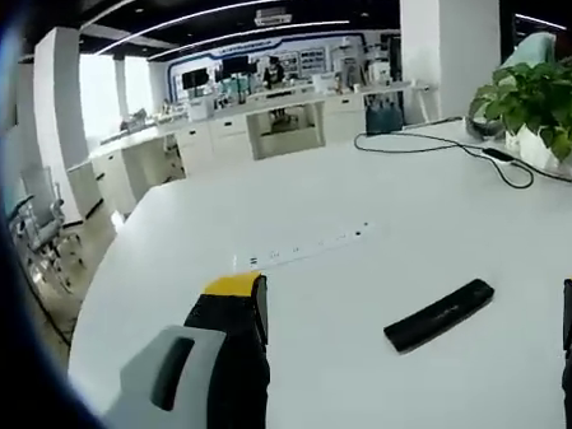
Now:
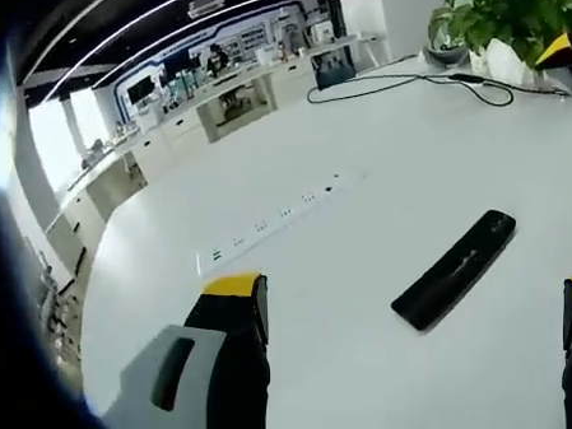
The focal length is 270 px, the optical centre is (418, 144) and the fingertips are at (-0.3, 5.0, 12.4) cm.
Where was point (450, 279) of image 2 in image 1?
[433, 322]
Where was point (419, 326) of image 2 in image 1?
[400, 348]
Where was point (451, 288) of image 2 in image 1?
[431, 329]
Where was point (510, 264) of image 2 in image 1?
[482, 322]
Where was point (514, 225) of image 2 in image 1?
[492, 294]
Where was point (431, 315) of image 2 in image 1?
[411, 342]
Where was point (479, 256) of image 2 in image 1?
[459, 310]
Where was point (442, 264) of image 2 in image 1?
[431, 308]
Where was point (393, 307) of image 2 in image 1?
[384, 331]
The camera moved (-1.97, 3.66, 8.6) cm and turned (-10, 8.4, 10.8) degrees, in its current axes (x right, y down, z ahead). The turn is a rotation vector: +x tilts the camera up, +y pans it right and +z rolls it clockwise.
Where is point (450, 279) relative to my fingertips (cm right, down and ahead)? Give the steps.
Match in image 1: (433, 322)
Lens distortion: too large to triangulate
Depth by eye ≈ 21.9 cm
Right of the camera ≈ 2.9 cm
Down from the camera ≈ 12.0 cm
Offset = (right, down, depth) - fingertips = (2.9, 12.0, 21.9) - (-0.3, 5.0, 12.4) = (3.2, 7.0, 9.5) cm
Between the fingers? no
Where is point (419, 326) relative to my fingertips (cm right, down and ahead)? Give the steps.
Match in image 1: (400, 348)
Lens distortion: too large to triangulate
Depth by eye ≈ 18.4 cm
Right of the camera ≈ 0.1 cm
Down from the camera ≈ 14.8 cm
Offset = (right, down, depth) - fingertips = (0.1, 14.8, 18.4) - (-0.3, 5.0, 12.4) = (0.4, 9.8, 6.0) cm
Between the fingers? no
